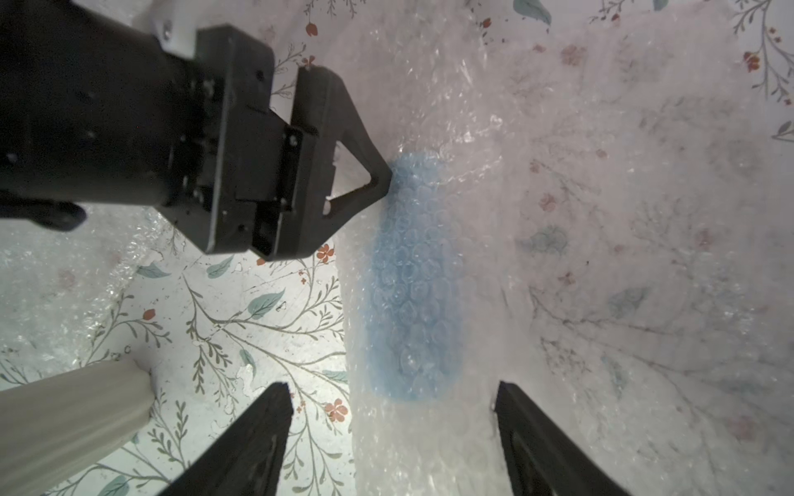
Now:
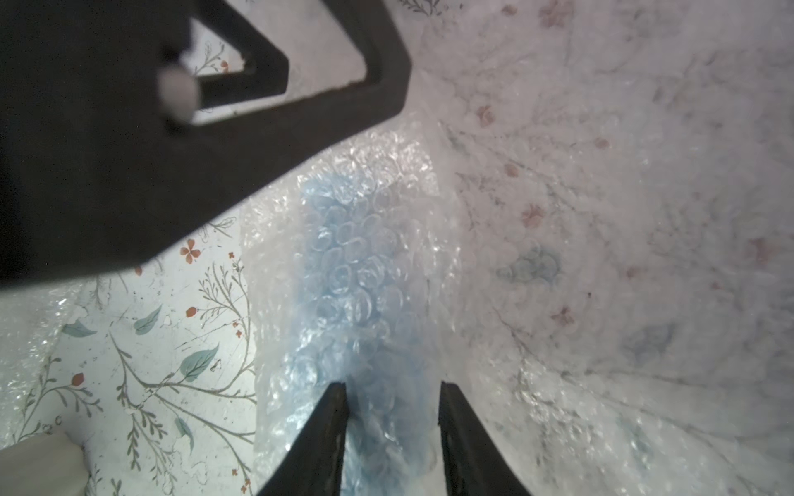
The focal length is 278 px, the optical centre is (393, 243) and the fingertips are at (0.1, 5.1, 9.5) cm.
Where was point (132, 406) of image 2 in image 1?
[200, 338]
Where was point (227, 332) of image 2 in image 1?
[293, 279]
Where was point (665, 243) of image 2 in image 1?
[642, 229]
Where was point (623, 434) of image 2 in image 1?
[605, 367]
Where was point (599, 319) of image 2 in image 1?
[593, 281]
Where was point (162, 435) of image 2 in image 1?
[227, 364]
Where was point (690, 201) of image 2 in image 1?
[660, 200]
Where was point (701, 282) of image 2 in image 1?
[665, 258]
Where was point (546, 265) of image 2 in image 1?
[557, 240]
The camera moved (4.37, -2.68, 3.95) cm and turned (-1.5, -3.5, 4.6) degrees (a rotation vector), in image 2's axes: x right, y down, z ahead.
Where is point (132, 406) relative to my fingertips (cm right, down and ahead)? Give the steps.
Match in image 1: (200, 338)
Lens distortion: small
Without the rotation = (200, 338) rotated by (1.5, 3.5, -4.6) degrees = (233, 340)
Disparity in x = 233 − 132 = 101 px
Pixels from centre = 233 − 393 = -160 px
Depth = (focal length × move right − pixels from centre × move ahead) ÷ disparity = (278 × 4.37 − (-160) × 3.95) ÷ 101 = (1214.86 − (-632)) ÷ 101 = 1846.86 ÷ 101 = 18.3 cm
Right of the camera ≈ -17.3 cm
Down from the camera ≈ 10.1 cm
Offset = (right, down, depth) − fingertips = (-17.3, 10.1, 18.3) − (0.1, 5.1, 9.5) = (-17.4, 5.0, 8.8) cm
If I closed now, would that point be between the fingertips? no
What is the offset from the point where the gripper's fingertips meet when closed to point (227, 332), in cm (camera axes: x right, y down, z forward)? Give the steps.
Match in image 1: (293, 279)
Lens distortion: small
Without the rotation = (293, 279) rotated by (1.5, 3.5, -4.6) degrees = (315, 278)
Disparity in x = 315 − 227 = 88 px
Pixels from centre = 315 − 393 = -78 px
Depth = (focal length × move right − pixels from centre × move ahead) ÷ disparity = (278 × 4.37 − (-78) × 3.95) ÷ 88 = (1214.86 − (-308.1)) ÷ 88 = 1522.96 ÷ 88 = 17.3 cm
Right of the camera ≈ -10.4 cm
Down from the camera ≈ 5.2 cm
Offset = (right, down, depth) − fingertips = (-10.4, 5.2, 17.3) − (0.1, 5.1, 9.5) = (-10.5, 0.1, 7.8) cm
If I closed now, would that point be between the fingertips? no
